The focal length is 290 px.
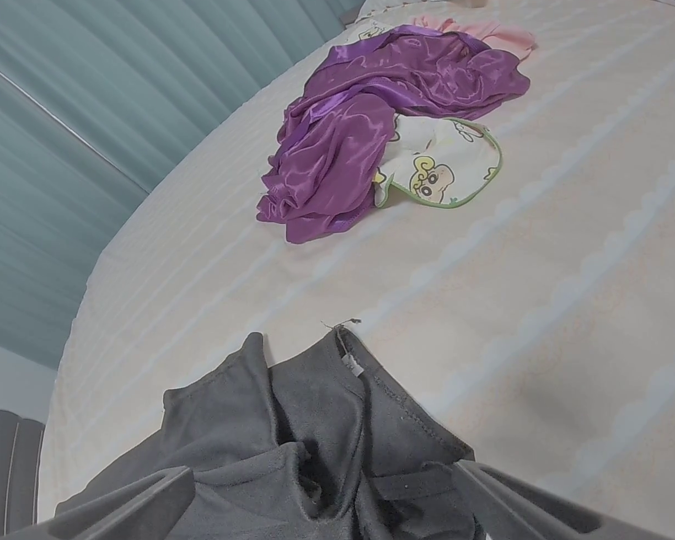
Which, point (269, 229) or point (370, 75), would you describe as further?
point (269, 229)

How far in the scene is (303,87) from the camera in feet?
2.36

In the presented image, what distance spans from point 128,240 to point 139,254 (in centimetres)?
30.3

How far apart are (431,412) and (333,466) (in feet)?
0.21

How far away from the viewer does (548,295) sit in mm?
155

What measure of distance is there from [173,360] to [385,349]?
0.857ft

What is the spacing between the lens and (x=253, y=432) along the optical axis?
7.07 inches

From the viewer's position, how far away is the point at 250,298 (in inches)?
11.36

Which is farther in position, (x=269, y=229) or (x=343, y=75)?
(x=269, y=229)

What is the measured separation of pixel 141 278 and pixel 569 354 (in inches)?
26.34

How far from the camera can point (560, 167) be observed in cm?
20.5

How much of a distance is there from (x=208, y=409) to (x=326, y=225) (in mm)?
200

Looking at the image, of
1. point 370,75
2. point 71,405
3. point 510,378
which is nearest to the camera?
point 510,378

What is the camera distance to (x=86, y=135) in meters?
1.05

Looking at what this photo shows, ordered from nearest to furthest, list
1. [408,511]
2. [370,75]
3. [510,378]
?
[408,511], [510,378], [370,75]

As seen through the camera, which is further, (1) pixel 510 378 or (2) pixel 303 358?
(2) pixel 303 358

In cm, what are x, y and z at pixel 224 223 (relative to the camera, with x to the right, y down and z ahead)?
(-17.5, -7.7, 43.3)

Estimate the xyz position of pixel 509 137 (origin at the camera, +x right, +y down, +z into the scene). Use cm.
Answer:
(16.5, -13.3, 25.1)

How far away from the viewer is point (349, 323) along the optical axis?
21.1 centimetres

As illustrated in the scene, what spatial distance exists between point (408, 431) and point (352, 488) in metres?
0.04

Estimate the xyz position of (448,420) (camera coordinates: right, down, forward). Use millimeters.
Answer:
(63, 81, 140)

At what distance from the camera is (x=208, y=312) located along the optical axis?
31.4 centimetres

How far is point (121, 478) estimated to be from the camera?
0.713 ft
